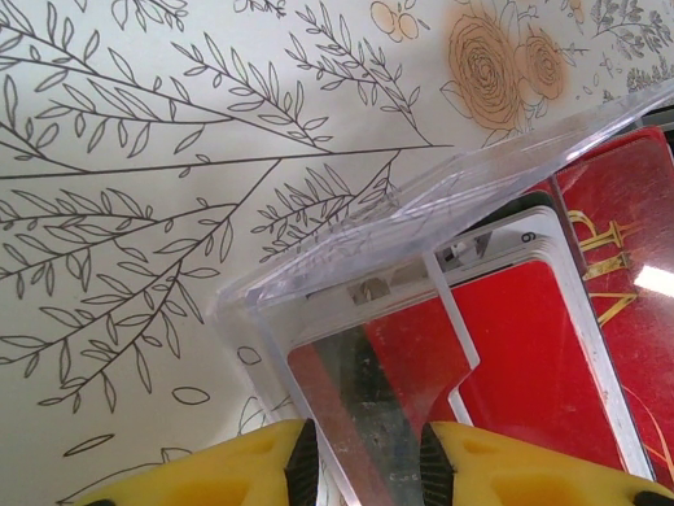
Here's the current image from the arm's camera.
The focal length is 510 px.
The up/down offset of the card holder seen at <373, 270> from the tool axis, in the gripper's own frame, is 2.8 centimeters up.
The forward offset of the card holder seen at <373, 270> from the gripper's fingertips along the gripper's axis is 1.6 centimeters.
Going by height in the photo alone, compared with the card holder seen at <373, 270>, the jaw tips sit lower.
